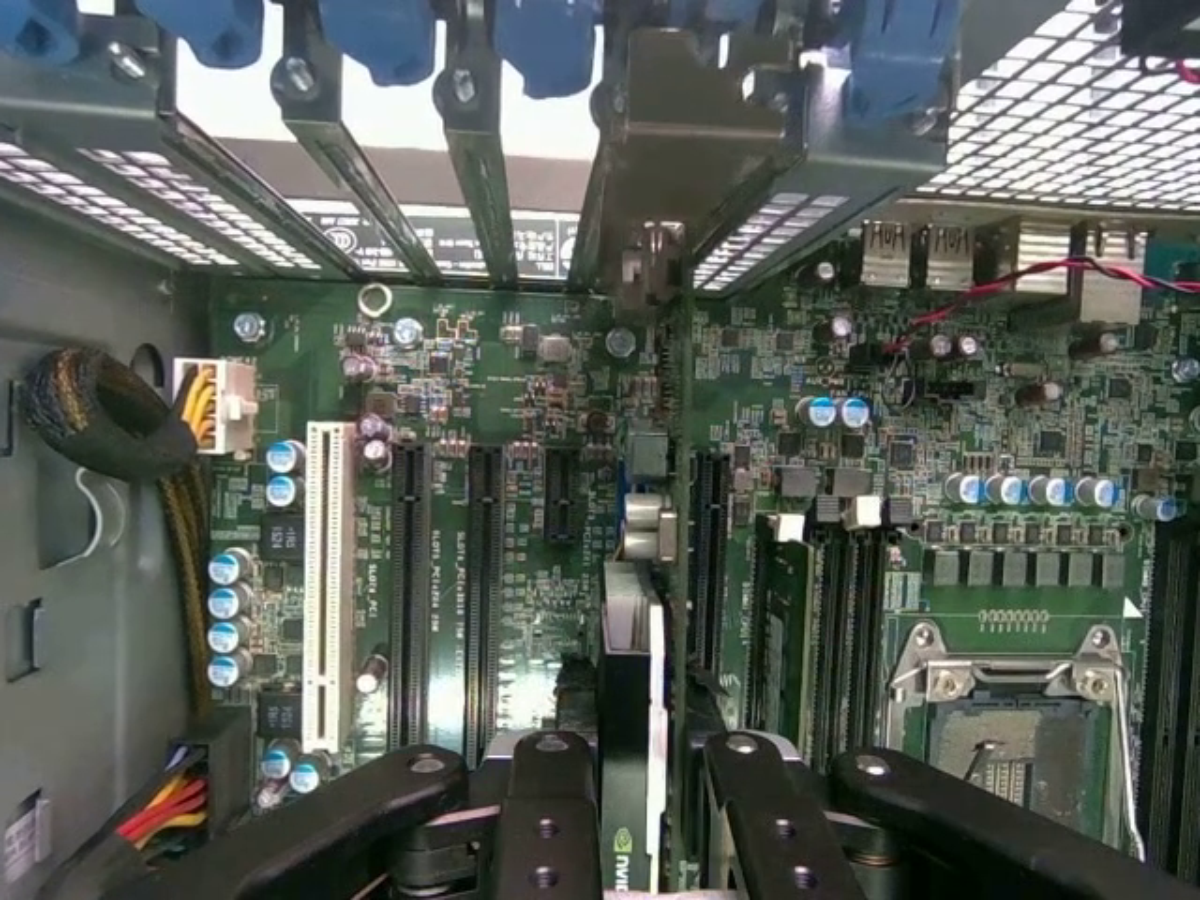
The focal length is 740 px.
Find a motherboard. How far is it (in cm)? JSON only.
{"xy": [910, 567], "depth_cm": 21.5}
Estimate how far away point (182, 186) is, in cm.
12.1
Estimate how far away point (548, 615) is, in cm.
20.7
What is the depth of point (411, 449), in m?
0.197
